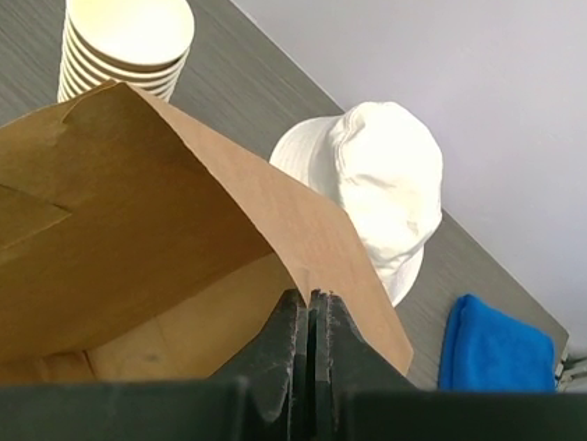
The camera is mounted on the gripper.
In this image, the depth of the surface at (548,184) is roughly 0.633 m.
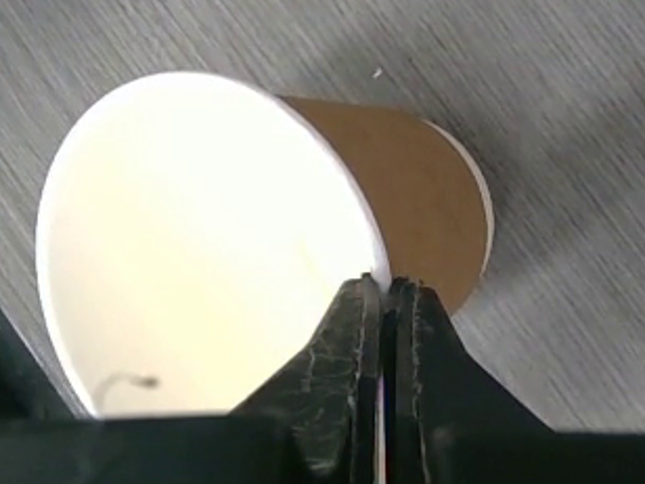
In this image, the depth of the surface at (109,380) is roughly 0.189 m.
